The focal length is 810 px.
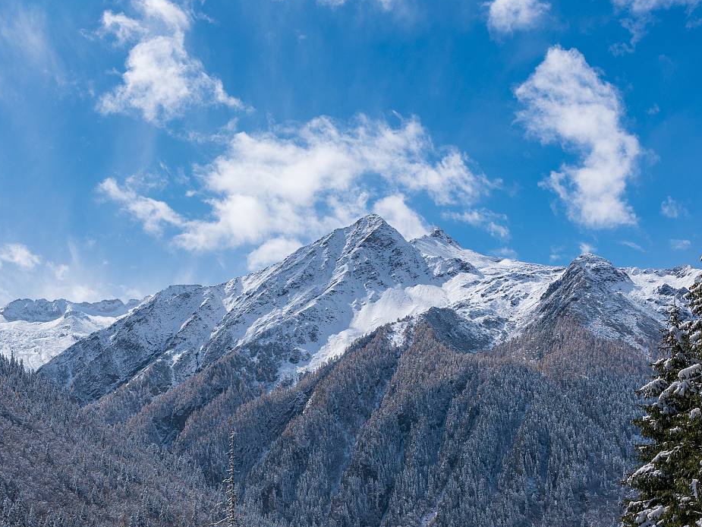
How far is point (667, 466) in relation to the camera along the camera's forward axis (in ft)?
81.4

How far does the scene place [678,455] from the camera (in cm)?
2343

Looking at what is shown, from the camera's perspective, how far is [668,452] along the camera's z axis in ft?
78.0

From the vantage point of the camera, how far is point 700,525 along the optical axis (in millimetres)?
20514

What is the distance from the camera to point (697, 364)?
2182 centimetres

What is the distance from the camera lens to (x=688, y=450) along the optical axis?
882 inches

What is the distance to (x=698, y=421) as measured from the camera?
2127 centimetres

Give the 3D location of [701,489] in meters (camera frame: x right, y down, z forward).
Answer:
(9.05, 5.87, 21.03)

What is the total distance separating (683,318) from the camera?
87.4 ft

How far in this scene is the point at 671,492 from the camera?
23.7m

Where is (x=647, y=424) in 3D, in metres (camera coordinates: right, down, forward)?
(9.54, 5.22, 26.27)
